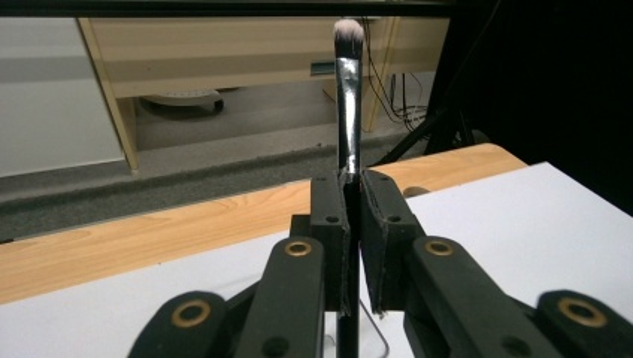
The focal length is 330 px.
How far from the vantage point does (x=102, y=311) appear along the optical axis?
11.02 inches

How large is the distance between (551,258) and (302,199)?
30.8 cm

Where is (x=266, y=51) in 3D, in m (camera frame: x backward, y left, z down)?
(-1.299, 0.203, -0.512)

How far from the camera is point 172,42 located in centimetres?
113.7

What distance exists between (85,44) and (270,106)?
1.012 meters

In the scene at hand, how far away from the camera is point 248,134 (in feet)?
5.467

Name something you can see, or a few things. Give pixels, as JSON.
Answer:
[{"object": "brush", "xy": [347, 96]}]

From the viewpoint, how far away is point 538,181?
495 mm

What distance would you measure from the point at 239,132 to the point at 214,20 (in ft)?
2.061

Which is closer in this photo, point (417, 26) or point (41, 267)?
point (41, 267)

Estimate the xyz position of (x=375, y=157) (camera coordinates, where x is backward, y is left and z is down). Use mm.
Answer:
(-1644, -296, -109)

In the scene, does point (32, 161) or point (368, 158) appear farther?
point (368, 158)

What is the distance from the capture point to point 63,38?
991 millimetres

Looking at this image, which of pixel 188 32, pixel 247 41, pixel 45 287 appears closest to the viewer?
pixel 45 287

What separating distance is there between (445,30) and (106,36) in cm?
147.7

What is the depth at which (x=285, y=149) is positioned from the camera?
62.82 inches

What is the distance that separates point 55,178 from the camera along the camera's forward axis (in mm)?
1287

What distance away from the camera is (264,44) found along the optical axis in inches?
50.24
